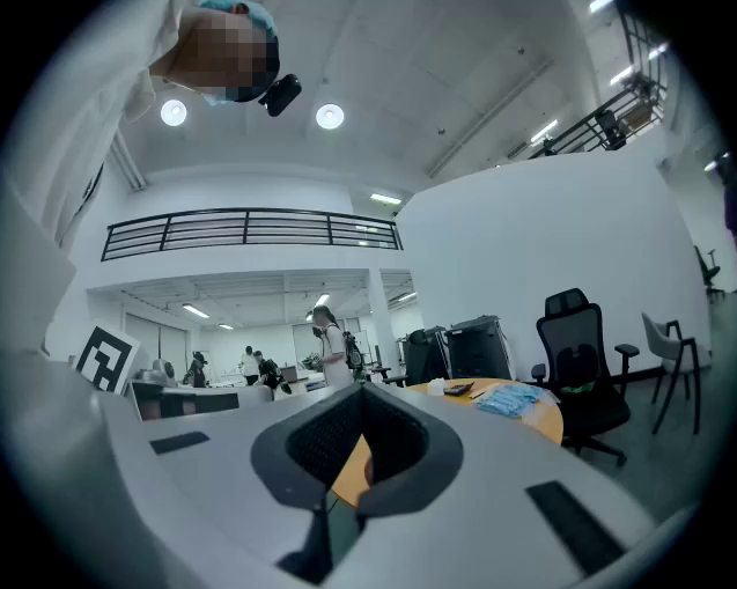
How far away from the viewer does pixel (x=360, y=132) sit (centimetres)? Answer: 335.1 centimetres.
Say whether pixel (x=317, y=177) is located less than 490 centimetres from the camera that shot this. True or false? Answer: True.
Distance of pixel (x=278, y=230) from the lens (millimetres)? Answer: 2692 millimetres.
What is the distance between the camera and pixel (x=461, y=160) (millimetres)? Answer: 4423 millimetres.
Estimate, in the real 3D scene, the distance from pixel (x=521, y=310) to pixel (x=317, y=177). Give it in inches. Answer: 178.4 inches.
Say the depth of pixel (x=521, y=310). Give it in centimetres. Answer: 169.4 centimetres.
